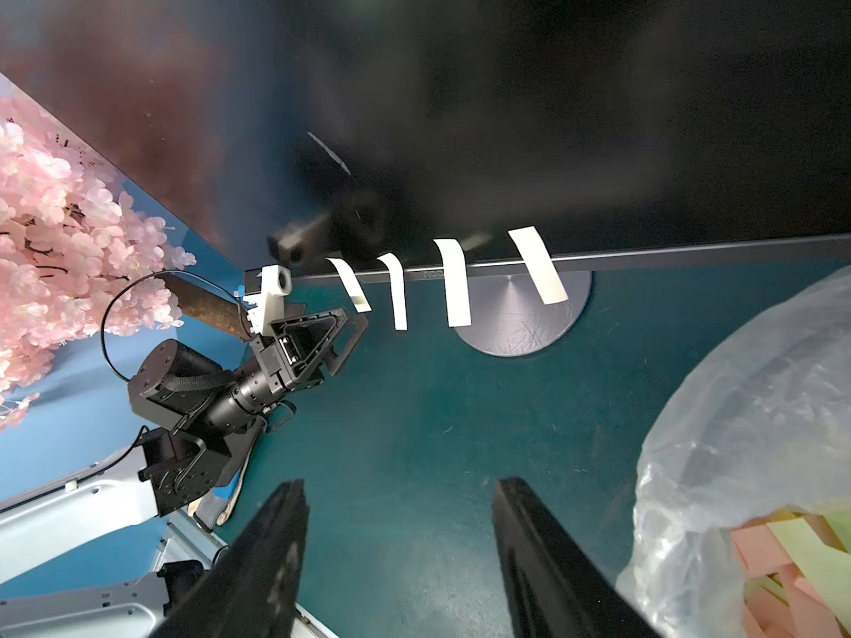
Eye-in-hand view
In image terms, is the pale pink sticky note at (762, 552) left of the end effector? No
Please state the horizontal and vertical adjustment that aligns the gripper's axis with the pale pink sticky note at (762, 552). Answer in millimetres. Right by 222 mm and down by 135 mm.
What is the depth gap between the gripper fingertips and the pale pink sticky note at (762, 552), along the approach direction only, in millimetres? Approx. 69 mm.
